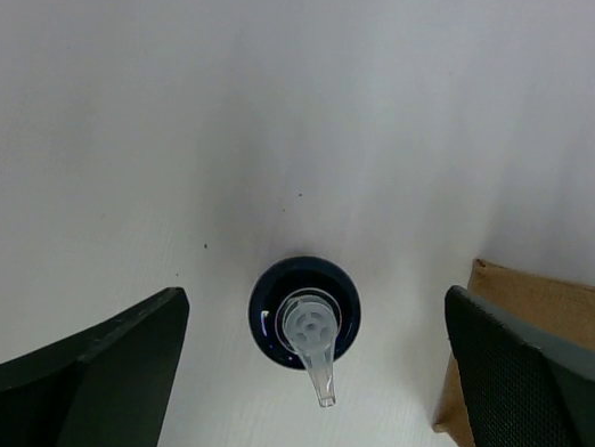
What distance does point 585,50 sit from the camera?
36.6cm

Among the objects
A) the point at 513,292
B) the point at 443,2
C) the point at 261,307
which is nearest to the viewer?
the point at 261,307

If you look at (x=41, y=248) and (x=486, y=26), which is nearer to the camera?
(x=41, y=248)

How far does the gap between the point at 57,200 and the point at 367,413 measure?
290mm

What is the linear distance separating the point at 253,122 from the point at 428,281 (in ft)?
0.607

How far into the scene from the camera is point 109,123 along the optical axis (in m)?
0.348

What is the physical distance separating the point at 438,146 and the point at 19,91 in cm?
32.7

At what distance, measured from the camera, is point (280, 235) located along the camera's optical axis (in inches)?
13.65

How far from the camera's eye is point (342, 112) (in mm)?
355

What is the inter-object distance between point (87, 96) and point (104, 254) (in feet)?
0.402

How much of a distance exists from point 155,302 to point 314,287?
0.083m

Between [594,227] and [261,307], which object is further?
[594,227]

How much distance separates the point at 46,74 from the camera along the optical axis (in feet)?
1.142

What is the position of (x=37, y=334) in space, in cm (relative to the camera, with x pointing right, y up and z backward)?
(-19.7, -8.4, -33.6)

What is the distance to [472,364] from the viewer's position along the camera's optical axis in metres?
0.121

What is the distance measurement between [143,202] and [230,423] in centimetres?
18.3

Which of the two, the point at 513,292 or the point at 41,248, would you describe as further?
the point at 41,248

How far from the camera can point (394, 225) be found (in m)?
0.351

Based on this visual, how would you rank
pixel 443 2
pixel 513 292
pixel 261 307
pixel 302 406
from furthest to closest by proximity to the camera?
pixel 443 2, pixel 302 406, pixel 513 292, pixel 261 307

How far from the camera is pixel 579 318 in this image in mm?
223

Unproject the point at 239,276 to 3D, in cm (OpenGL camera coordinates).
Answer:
(-4.4, -4.1, -34.3)

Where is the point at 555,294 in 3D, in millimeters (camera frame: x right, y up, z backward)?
(147, -40, -246)

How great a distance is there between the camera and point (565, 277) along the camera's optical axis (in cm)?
35.3
